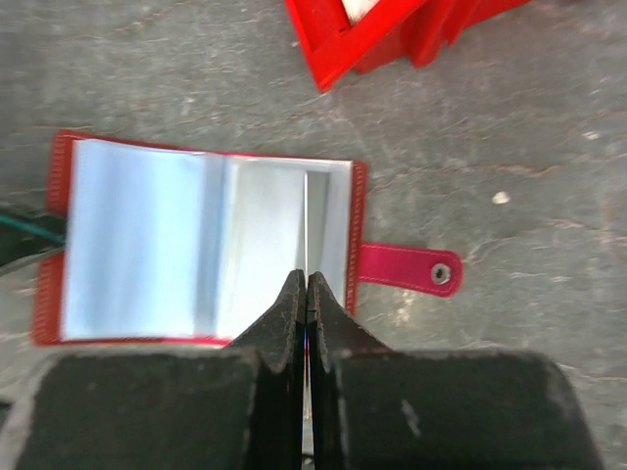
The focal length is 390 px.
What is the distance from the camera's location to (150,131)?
0.21 meters

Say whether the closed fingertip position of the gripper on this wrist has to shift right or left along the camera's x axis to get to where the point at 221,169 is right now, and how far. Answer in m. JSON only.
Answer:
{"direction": "left", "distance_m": 0.044}

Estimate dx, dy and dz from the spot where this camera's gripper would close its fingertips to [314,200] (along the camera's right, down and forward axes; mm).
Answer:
(4, -36, 49)

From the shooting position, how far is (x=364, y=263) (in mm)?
202

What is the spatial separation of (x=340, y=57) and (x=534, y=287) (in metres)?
0.15

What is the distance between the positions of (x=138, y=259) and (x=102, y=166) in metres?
0.05

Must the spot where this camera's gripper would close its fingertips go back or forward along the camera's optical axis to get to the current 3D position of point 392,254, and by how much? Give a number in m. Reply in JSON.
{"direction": "forward", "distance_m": 0.050}

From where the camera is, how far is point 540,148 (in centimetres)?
19.8

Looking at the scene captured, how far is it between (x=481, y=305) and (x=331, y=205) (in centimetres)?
9.5

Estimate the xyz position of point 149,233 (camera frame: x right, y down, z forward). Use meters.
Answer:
(-0.081, -0.001, 0.191)

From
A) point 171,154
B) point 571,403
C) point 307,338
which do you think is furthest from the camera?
point 171,154

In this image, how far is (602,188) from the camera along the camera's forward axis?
19.6 cm

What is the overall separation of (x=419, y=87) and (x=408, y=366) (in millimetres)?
197

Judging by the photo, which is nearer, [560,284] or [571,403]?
[571,403]

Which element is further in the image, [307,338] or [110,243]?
[110,243]

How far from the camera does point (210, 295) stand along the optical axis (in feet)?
0.66

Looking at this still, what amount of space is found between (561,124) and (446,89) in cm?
6.2

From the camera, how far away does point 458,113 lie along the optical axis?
20.0 cm

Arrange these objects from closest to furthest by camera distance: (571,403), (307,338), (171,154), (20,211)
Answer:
(571,403) → (307,338) → (20,211) → (171,154)

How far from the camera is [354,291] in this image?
0.20m

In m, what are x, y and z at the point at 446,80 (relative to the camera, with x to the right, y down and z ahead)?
(0.071, -0.082, 0.201)

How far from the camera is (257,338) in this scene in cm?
8.6

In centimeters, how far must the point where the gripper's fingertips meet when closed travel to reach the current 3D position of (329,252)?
5.1

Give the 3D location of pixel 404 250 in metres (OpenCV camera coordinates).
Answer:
(0.048, 0.007, 0.198)

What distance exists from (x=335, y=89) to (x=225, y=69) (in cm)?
6.1

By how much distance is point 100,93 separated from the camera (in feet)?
0.70

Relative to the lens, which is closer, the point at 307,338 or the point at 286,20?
the point at 307,338
